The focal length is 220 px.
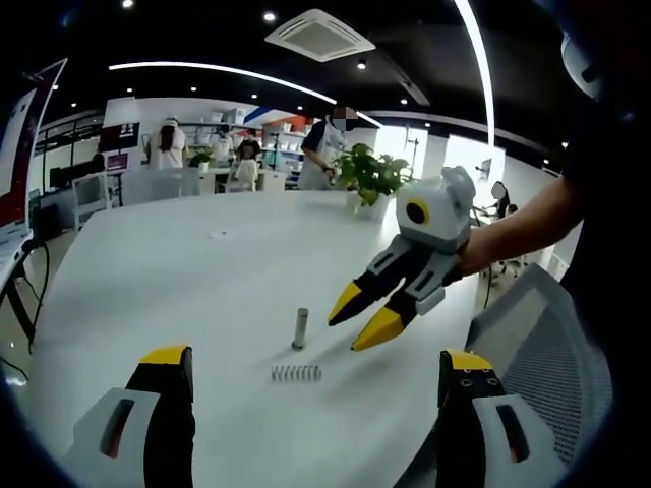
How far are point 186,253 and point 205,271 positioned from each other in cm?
9.9

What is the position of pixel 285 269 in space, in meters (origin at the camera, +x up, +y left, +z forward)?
(-0.035, 0.071, 0.415)

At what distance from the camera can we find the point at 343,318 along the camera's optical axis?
203 mm

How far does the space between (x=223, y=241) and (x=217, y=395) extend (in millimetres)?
404

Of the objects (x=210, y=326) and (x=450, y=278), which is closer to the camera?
(x=450, y=278)

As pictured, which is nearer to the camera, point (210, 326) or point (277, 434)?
point (277, 434)

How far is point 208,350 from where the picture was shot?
207 mm

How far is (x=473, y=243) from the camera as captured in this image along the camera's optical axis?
20.4 centimetres

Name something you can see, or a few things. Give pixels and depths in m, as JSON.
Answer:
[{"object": "spring", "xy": [296, 373], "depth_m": 0.206}]

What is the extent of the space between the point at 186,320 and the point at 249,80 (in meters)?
5.562

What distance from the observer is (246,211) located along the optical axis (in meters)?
0.771

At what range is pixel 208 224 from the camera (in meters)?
0.594

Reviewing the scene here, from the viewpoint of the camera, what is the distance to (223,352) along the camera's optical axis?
0.211 meters

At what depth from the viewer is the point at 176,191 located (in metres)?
0.894

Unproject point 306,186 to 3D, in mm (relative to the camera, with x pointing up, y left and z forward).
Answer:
(527, 121, 1681)

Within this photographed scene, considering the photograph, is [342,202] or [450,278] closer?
[450,278]

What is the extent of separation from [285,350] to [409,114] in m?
5.948

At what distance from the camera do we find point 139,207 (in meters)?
0.676
